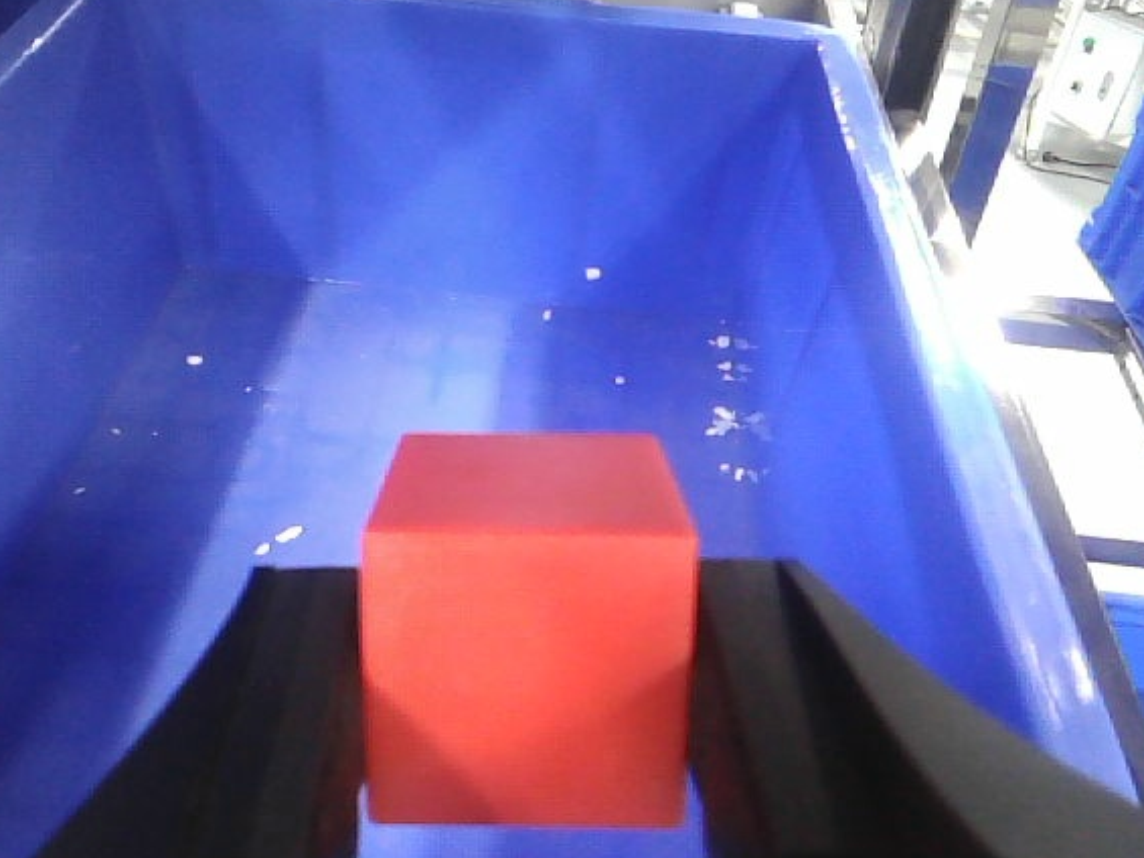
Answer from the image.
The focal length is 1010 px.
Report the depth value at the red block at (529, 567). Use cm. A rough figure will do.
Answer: Approximately 10 cm
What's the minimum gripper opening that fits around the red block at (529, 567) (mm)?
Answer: Approximately 34 mm
